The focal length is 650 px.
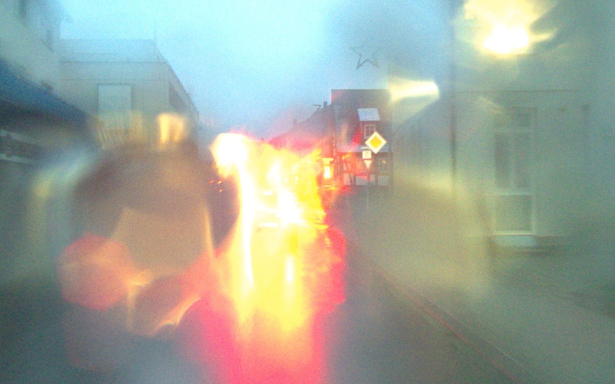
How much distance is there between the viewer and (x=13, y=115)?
69.6ft

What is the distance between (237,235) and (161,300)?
356 inches

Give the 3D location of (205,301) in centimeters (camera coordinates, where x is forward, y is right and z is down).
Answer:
(834, -131, 135)

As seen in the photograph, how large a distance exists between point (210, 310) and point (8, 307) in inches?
574

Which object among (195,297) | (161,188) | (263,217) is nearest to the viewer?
(195,297)

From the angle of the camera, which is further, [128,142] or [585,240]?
[128,142]

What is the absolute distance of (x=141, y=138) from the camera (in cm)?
5356

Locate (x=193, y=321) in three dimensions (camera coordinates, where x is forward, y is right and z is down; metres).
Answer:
(7.41, -1.30, 1.41)

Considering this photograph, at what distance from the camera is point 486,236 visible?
13.9 m

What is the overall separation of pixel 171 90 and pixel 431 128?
4255 cm

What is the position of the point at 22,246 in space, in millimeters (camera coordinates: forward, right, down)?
(17740, -7839, 1427)

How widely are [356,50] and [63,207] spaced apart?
11.5m

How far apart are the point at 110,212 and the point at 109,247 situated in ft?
3.22

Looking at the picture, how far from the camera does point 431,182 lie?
14091 mm

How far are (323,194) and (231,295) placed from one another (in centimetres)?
3284

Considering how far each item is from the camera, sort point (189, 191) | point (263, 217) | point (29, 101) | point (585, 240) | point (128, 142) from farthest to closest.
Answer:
point (189, 191) → point (128, 142) → point (29, 101) → point (263, 217) → point (585, 240)

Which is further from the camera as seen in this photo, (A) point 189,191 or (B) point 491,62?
(A) point 189,191

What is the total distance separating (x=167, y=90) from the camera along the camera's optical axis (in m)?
53.7

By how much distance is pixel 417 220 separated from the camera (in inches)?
689

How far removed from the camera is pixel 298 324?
24.0 ft

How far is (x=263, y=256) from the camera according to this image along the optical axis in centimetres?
1759

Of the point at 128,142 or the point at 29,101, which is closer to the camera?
the point at 29,101

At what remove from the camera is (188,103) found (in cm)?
6917
